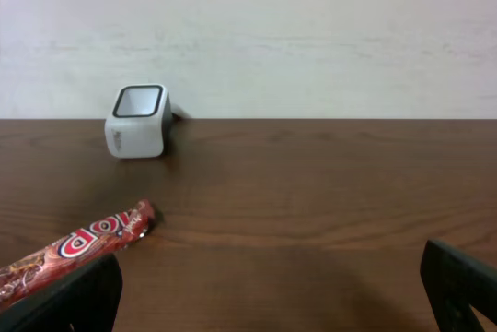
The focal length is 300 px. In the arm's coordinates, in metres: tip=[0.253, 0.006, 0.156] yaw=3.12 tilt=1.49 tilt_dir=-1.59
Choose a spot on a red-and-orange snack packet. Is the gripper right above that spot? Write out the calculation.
Red-and-orange snack packet: pixel (21, 278)
Where the gripper would land: below the image
Offset right in the image ≈ -0.222 m
Offset up in the image ≈ 0.116 m
Image right, in the arm's axes = (cos(yaw), sin(yaw)) = (cos(3.12), sin(3.12)) = (-1.000, 0.022)
Image up, in the arm's axes = (-sin(yaw), cos(yaw)) = (-0.022, -1.000)
Move = offset right × image right + offset up × image up = -0.222 × (-1.000, 0.022) + 0.116 × (-0.022, -1.000) = (0.219, -0.121) m
New position = tip + move = (0.253, 0.006) + (0.219, -0.121) = (0.472, -0.115) m
Distance to move = √(0.219² + (-0.121)²) = 0.250 m
Lined up (within 0.02 m)? 0.250 ≥ 0.02, so no
